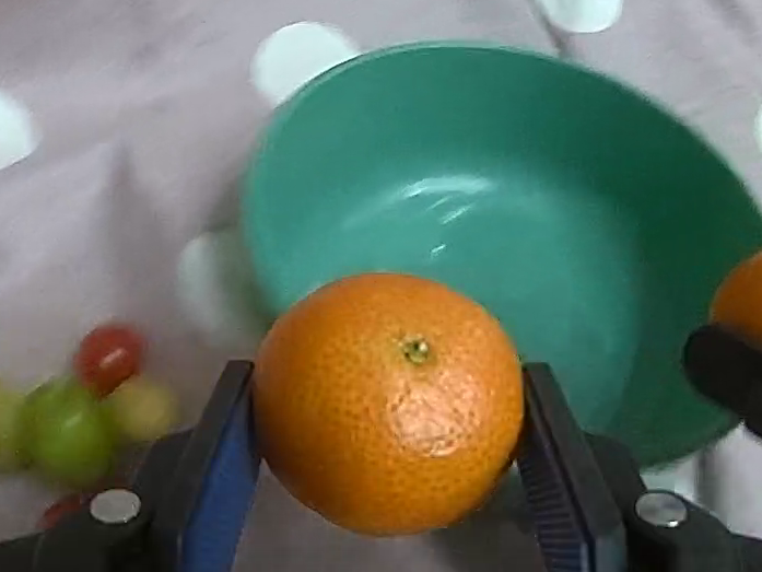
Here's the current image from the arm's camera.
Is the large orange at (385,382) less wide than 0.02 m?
no
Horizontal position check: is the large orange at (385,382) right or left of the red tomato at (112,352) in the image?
right
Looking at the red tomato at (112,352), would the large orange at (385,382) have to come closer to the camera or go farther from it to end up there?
farther
